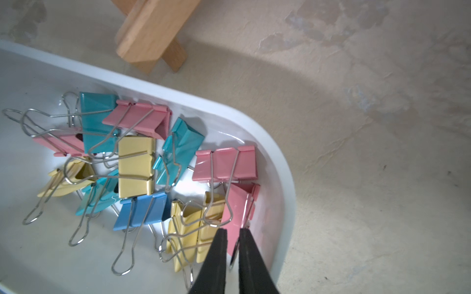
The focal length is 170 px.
Does the yellow clip located at (136, 165) fall inside the left half of the frame? Answer: Yes.
Suppose the robot wants the yellow clip located at (136, 165) to leave its view as fast as possible. Should it rotate the camera right or left? Answer: Right.
